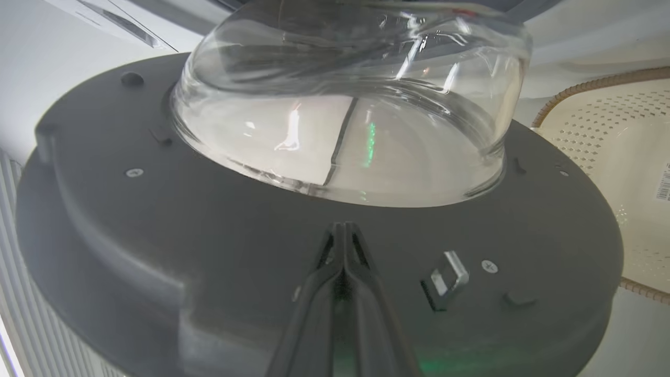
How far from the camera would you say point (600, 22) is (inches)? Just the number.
9.5
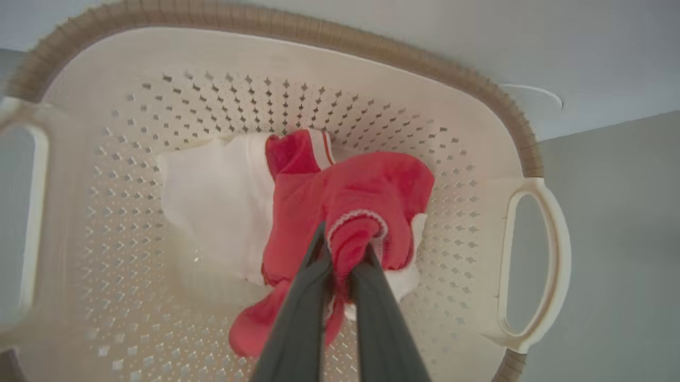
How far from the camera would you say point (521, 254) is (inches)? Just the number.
15.0
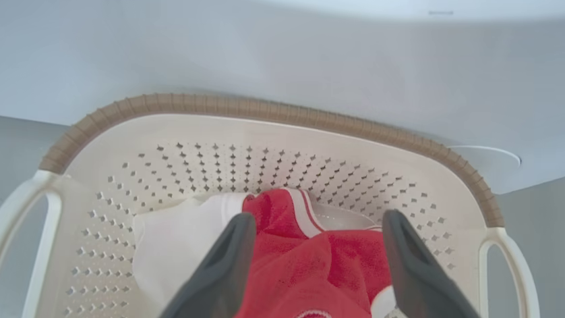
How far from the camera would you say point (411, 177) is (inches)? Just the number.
9.3
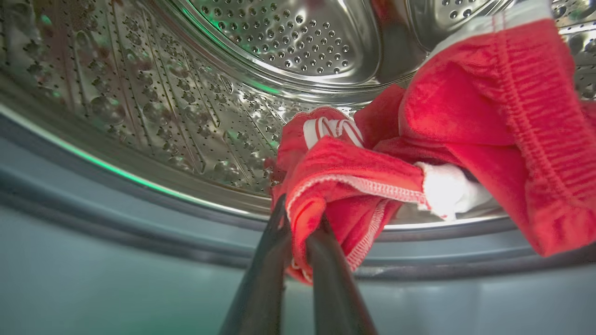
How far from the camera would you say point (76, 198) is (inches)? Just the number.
4.3
